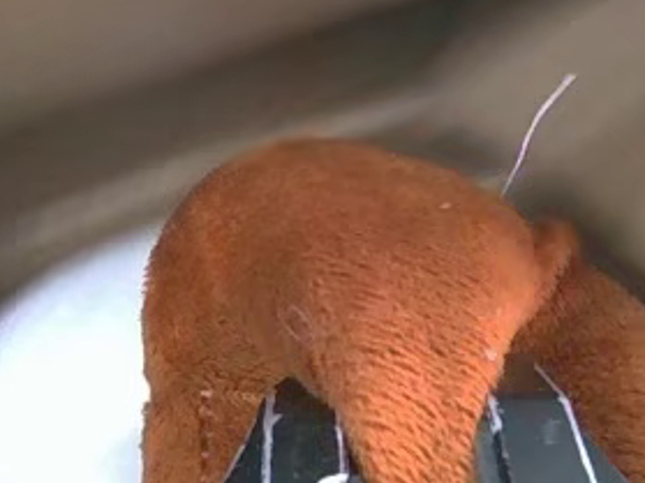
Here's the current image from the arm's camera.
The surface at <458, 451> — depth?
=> about 7.4 centimetres
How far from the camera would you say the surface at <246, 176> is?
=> about 11.8 centimetres
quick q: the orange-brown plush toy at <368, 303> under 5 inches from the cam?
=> yep
